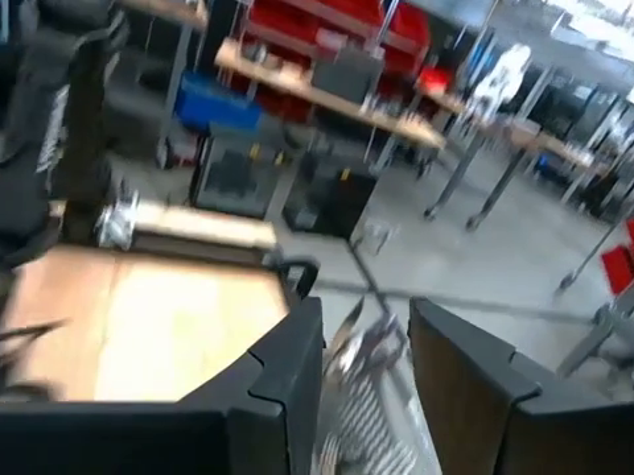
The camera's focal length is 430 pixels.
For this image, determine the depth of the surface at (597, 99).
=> 513 cm.
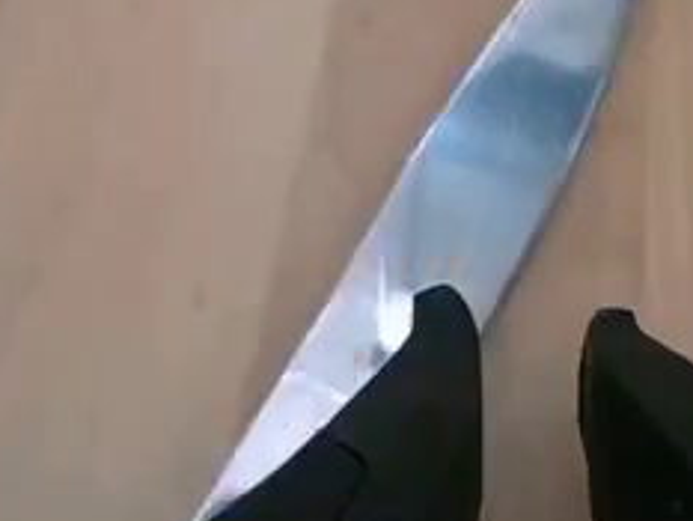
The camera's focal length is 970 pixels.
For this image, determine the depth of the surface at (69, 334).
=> 12 cm.
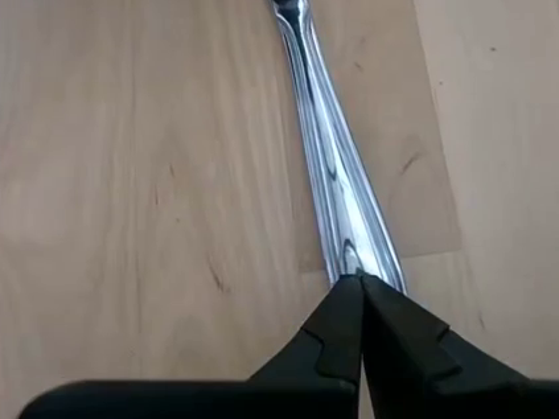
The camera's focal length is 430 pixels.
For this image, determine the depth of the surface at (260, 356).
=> 12 cm.
